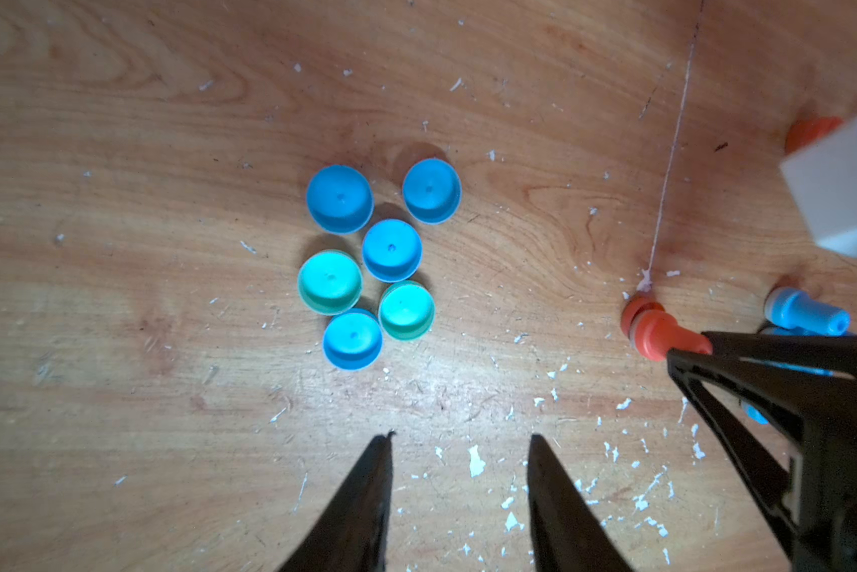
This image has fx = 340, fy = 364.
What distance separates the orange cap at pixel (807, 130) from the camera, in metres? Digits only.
0.200
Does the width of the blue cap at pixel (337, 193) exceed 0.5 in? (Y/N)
Y.
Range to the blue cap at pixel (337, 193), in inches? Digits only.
5.6
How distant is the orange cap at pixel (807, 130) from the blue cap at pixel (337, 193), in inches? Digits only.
10.5
